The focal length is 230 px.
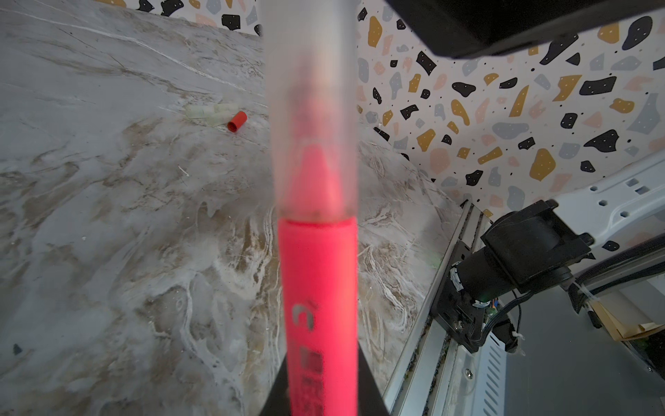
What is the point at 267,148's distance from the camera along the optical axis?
36.8 cm

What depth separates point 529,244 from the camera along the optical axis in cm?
26.8

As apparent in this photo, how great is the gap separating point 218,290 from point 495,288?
34.6 cm

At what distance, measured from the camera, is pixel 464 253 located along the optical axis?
431 mm

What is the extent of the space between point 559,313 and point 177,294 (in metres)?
0.666

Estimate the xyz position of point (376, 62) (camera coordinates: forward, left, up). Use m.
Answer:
(0.630, -0.127, 0.391)

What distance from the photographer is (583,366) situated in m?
0.397

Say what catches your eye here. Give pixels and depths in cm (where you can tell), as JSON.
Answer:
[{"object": "red pen cap", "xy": [238, 121], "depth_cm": 35.8}, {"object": "pinkish-red pen", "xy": [318, 287]}, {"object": "frosted clear cap", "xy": [312, 108]}]

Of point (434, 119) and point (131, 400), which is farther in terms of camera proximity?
point (434, 119)

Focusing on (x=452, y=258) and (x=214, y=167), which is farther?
(x=452, y=258)

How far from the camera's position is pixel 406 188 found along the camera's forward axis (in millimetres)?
502

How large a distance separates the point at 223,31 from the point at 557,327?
92.4cm

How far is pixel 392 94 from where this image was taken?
0.636 metres

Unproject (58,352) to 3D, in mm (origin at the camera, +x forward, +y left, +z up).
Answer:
(148, 172, -79)

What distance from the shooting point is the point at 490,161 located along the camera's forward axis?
22.36 inches

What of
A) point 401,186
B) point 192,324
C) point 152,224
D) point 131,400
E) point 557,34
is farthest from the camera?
point 401,186

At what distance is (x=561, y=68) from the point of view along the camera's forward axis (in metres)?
0.455

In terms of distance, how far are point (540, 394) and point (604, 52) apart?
0.550 metres
